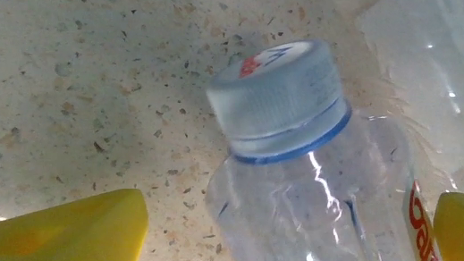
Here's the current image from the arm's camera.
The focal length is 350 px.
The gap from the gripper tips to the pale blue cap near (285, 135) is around 0.029 m.
